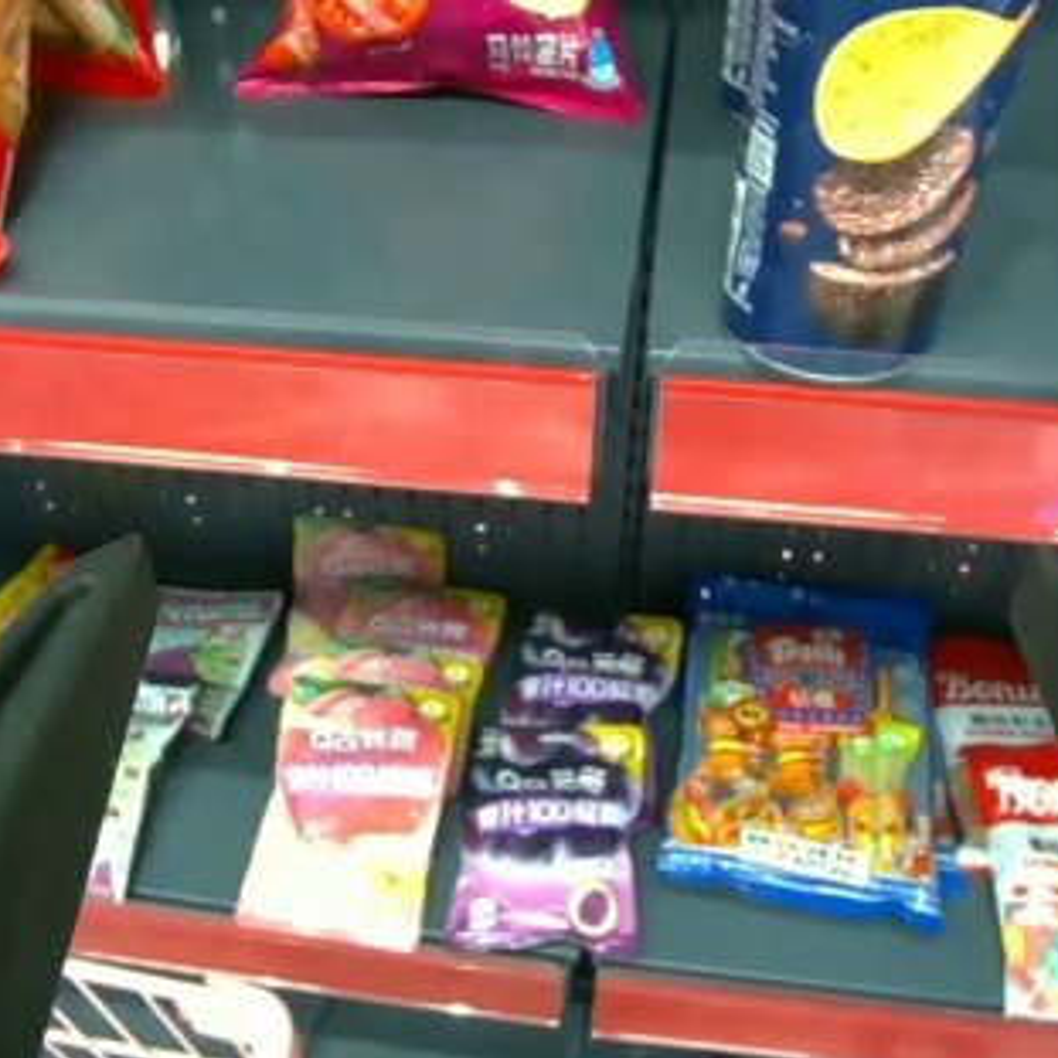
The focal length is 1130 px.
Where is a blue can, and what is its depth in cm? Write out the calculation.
Location: (886, 73)
Edges: (741, 169), (978, 197)
Size in the image = sqrt((978 - 741)^2 + (197 - 169)^2) = 239 px
Real size: about 6.2 cm
Depth = focal length * real size / size in the image = 1130 * 6.2 / 239 = 29.3 cm
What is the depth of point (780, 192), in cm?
30.2
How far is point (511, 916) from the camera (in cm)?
64.1
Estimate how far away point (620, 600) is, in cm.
78.3
